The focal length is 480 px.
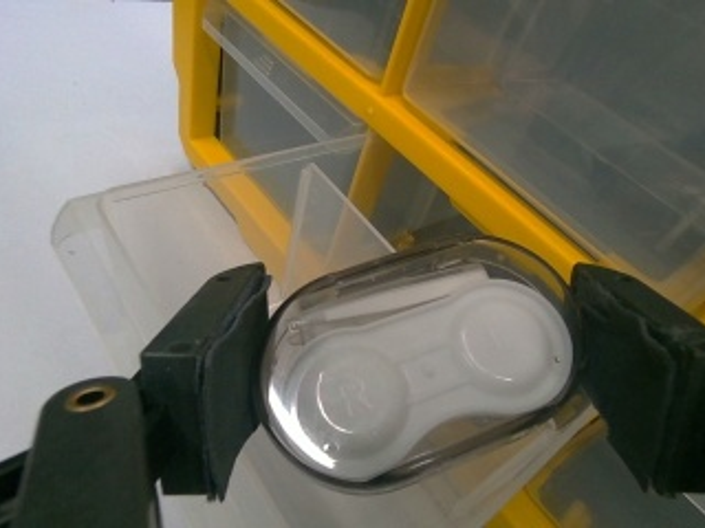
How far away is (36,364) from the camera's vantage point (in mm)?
195

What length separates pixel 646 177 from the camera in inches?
4.56

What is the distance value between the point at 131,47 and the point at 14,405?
29.6cm

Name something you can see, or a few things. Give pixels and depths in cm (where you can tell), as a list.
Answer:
- clear drawer (199, 254)
- thin divider (338, 232): 16.3 cm

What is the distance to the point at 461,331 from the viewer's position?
7.5 cm

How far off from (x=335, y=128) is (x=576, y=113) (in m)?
0.092

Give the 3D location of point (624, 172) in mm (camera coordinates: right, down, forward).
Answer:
(70, -24, 119)

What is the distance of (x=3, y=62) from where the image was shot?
0.323 m

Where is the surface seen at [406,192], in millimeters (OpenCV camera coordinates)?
(21, -27, 180)

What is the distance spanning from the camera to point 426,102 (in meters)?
0.160

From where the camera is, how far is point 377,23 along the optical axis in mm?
165

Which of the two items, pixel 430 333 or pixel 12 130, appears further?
pixel 12 130

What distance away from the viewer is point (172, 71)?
368 mm

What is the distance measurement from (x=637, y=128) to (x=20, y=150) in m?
0.302

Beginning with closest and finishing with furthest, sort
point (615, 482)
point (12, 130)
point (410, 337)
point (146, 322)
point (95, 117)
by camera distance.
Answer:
point (410, 337), point (146, 322), point (615, 482), point (12, 130), point (95, 117)

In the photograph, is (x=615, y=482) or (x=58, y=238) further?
(x=615, y=482)

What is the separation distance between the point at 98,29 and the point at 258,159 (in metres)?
0.320

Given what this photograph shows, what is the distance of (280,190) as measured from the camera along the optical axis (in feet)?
0.553
